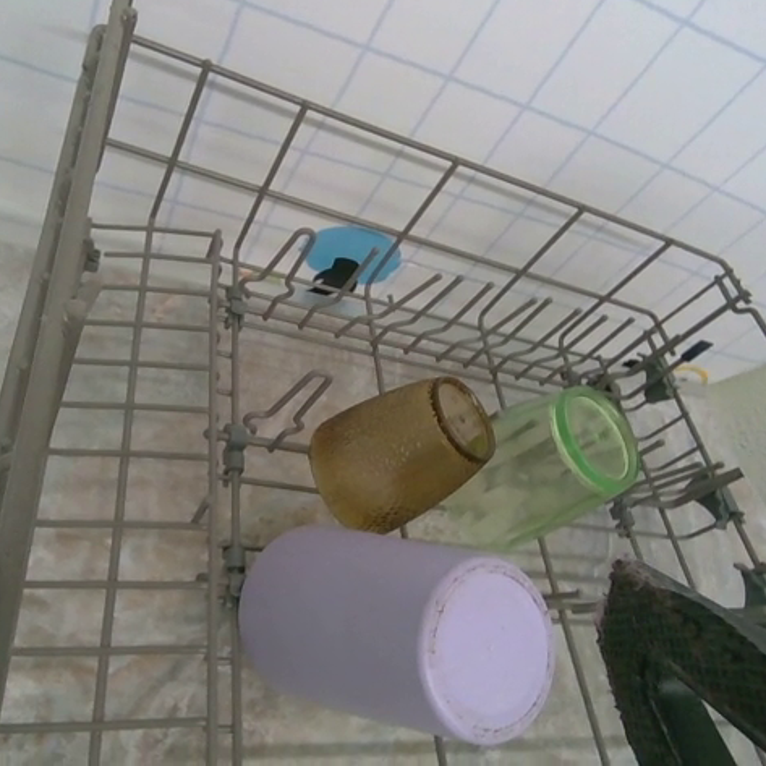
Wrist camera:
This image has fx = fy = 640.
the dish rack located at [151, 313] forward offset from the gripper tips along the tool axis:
350 mm
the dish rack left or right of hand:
left
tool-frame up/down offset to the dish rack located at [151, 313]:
92 mm down
